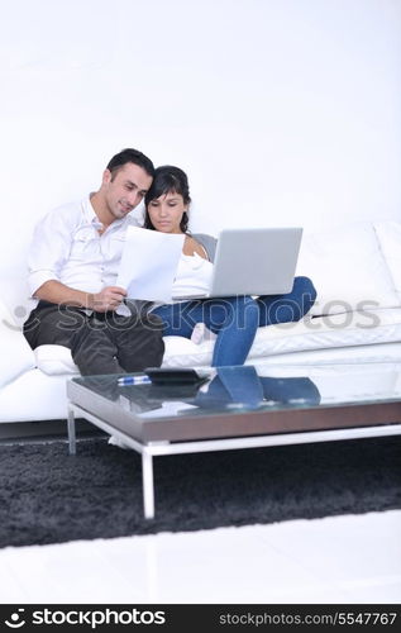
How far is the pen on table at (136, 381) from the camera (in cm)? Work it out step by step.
Edge pixels: (117, 382), (150, 379)
Real span ≈ 9.9 cm
Span in pixels = √((150 − 117)² + (382 − 379)²) = 33 px
Focal length ≈ 990 px
Depth = focal length × real span / span in pixels = 990 × 9.9 / 33 = 297.0 cm
